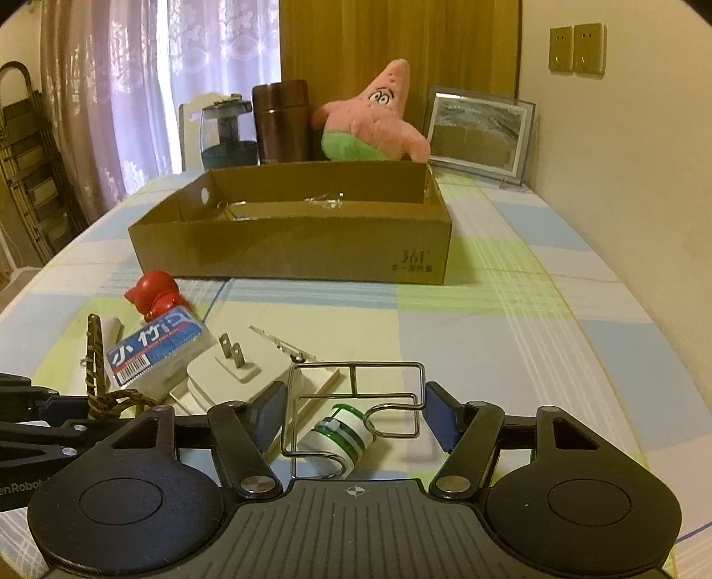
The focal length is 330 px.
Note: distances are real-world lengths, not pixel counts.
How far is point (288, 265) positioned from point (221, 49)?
148.7cm

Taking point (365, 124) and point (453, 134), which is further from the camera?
point (453, 134)

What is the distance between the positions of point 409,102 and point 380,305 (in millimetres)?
524

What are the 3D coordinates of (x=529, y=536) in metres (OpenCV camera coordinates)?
(0.029, 0.038, 0.040)

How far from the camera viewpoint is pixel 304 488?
56 millimetres

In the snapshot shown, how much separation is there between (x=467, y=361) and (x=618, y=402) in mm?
132

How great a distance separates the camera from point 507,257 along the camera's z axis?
0.352 meters

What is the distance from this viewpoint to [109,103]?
1.176 m

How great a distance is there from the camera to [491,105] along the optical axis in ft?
1.680

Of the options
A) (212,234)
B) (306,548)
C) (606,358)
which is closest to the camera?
(306,548)

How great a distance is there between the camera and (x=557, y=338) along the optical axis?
0.815 ft

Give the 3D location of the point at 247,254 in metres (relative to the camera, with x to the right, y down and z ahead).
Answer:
(-0.103, -0.050, 0.305)

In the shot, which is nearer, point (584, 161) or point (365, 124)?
point (584, 161)

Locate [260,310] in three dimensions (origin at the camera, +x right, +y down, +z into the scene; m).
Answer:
(-0.084, 0.002, 0.286)

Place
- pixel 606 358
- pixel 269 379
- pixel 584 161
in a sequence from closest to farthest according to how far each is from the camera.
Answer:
1. pixel 269 379
2. pixel 606 358
3. pixel 584 161

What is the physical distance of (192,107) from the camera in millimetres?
1125

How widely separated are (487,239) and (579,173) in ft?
0.696

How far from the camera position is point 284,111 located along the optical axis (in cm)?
52.5

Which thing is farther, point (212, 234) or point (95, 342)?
point (212, 234)

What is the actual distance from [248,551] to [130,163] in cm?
202.7

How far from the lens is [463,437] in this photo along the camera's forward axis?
75 mm

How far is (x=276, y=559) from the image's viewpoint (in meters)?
0.038

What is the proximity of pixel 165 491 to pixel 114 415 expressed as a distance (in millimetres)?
135
